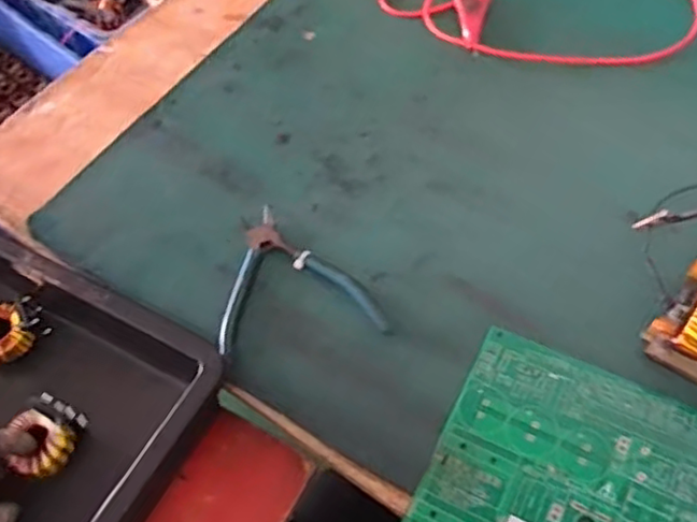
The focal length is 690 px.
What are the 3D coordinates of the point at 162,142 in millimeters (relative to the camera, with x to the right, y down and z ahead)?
(-169, -109, 635)

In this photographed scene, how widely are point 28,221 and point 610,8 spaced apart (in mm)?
609

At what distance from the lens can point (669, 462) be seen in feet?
1.47

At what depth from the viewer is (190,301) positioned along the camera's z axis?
0.54 meters

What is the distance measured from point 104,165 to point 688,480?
530 mm

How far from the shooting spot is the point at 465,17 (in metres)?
0.68

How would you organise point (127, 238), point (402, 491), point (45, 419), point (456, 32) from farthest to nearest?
point (456, 32), point (127, 238), point (45, 419), point (402, 491)

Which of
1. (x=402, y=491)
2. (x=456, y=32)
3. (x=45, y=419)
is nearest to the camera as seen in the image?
(x=402, y=491)

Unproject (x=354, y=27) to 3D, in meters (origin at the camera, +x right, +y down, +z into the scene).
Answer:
(0.006, -0.235, 0.693)

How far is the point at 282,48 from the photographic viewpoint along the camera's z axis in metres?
0.69

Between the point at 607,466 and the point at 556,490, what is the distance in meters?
0.04

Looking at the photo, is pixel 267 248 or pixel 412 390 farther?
pixel 267 248

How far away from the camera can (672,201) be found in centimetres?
54.1

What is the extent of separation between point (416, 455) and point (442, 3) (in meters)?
0.46

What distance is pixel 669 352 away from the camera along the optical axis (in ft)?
1.58

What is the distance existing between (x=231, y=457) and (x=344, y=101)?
0.33 meters

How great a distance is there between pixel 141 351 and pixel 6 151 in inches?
9.28

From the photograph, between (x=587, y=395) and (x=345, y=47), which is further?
(x=345, y=47)

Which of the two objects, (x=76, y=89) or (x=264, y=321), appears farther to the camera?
(x=76, y=89)

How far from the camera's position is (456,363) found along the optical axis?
1.633 ft

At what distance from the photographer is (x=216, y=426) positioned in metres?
0.52

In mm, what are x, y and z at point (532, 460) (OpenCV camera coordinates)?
(123, 133, 455)

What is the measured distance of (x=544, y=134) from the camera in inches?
23.94
